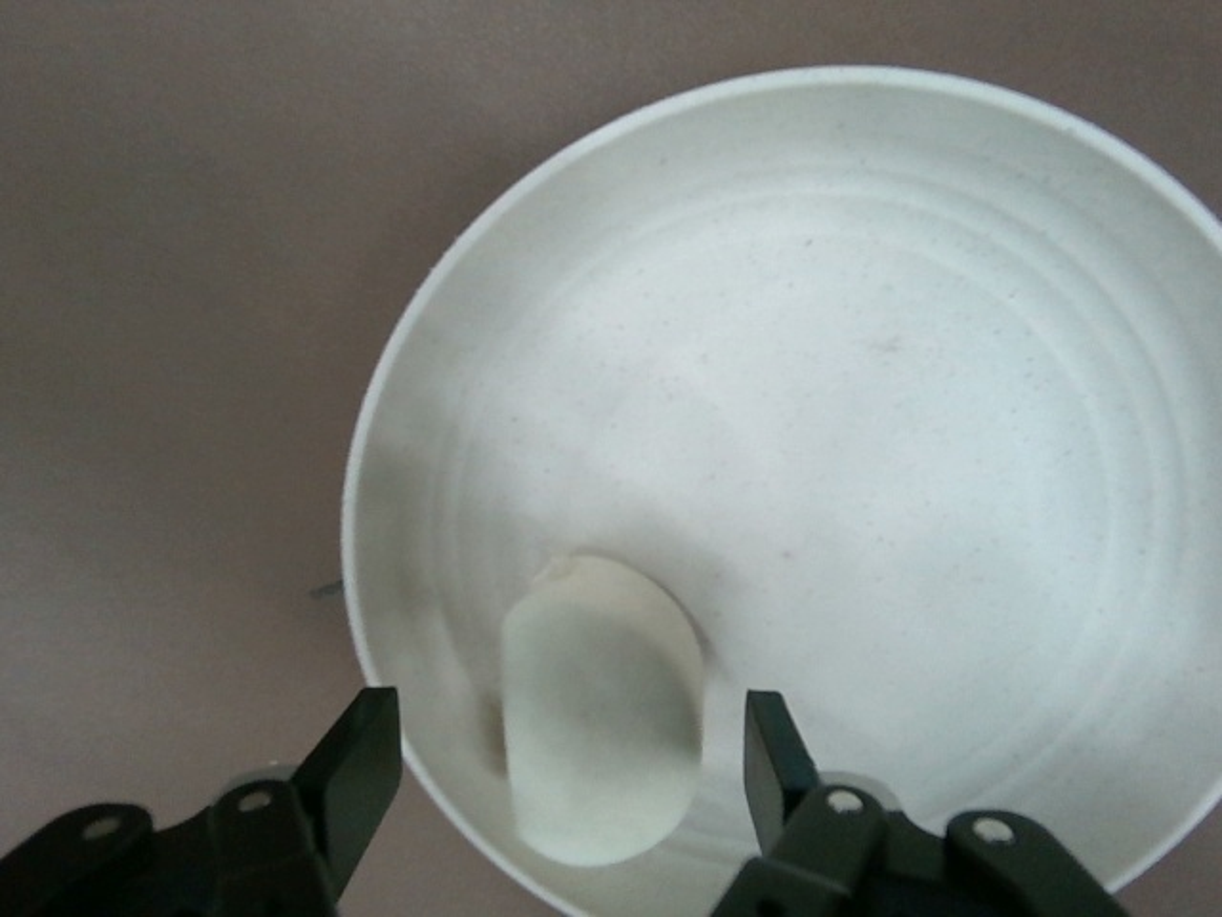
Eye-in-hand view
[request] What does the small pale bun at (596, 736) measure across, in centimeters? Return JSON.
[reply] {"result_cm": 4.5}
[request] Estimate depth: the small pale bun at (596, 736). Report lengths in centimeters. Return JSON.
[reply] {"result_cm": 16.3}
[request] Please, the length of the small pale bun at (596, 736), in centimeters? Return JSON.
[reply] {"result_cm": 6.9}
